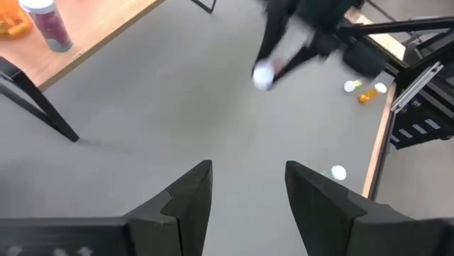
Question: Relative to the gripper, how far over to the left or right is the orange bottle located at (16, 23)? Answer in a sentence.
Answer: With respect to the gripper tips, the lateral displacement of the orange bottle located at (16, 23) is 23.3 cm left.

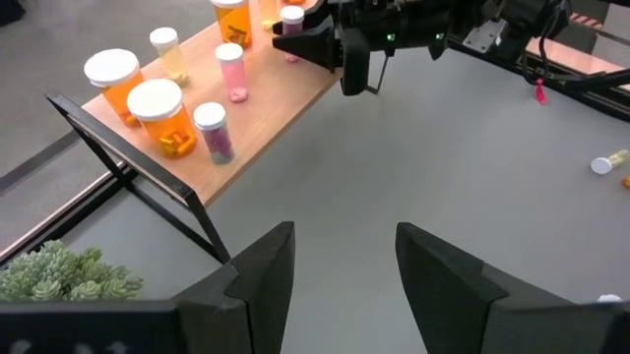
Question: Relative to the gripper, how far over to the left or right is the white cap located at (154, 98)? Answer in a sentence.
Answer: With respect to the gripper tips, the lateral displacement of the white cap located at (154, 98) is 15.1 cm left.

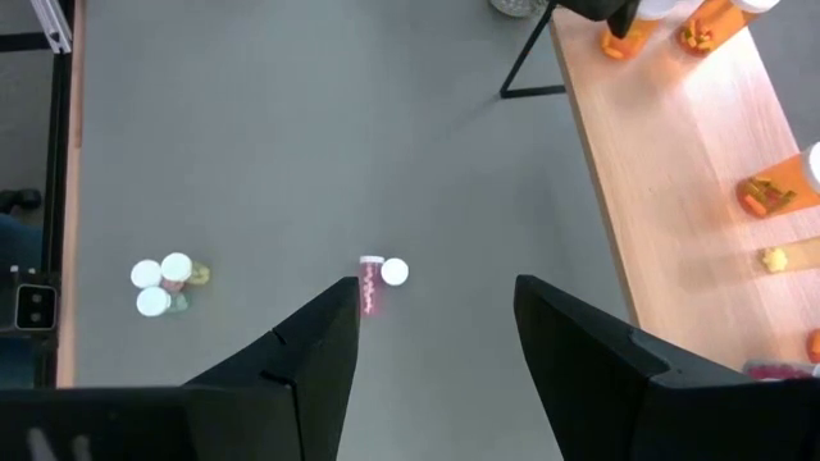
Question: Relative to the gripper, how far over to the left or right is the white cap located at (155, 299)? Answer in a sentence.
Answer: With respect to the gripper tips, the lateral displacement of the white cap located at (155, 299) is 24.2 cm left.

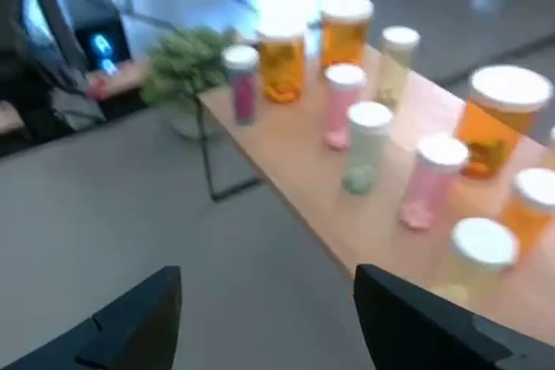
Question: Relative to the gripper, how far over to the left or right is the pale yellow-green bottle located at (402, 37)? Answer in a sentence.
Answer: With respect to the gripper tips, the lateral displacement of the pale yellow-green bottle located at (402, 37) is 11.7 cm right.

